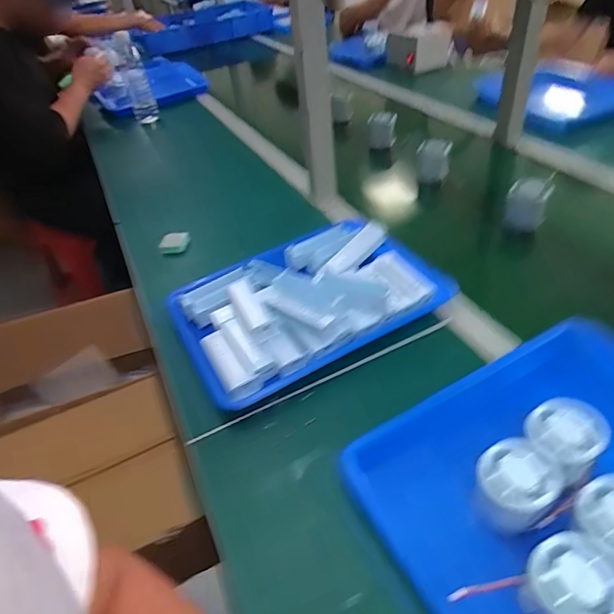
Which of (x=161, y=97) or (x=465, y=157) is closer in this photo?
(x=161, y=97)

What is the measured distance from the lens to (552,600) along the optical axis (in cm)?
31.1

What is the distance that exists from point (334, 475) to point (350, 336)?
0.594 ft

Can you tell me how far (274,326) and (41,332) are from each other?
3.272ft

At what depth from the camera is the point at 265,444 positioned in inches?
19.60

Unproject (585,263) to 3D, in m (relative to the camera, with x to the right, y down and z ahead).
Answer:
(0.804, -0.126, 1.334)

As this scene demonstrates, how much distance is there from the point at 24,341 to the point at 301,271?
0.983 meters

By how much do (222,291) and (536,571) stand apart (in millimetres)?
475

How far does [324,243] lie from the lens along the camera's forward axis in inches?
28.14

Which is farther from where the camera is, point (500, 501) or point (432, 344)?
point (432, 344)

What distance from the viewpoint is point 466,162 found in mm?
1864

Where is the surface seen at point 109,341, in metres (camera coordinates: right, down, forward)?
(-0.571, 0.098, 1.333)

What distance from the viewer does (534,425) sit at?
0.412 metres

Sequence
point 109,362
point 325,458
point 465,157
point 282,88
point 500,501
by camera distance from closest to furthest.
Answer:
point 500,501, point 325,458, point 109,362, point 465,157, point 282,88

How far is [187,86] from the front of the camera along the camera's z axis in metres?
1.556

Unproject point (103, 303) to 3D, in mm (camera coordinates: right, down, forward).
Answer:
(-566, -11, 1284)

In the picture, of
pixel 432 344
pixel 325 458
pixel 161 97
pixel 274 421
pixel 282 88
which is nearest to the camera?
pixel 325 458

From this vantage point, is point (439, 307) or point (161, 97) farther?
point (161, 97)

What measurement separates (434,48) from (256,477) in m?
1.409

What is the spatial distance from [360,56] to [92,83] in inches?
35.17

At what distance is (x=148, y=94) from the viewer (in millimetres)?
1526

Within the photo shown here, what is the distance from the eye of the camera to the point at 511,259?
1.340m

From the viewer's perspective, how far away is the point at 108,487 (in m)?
0.816
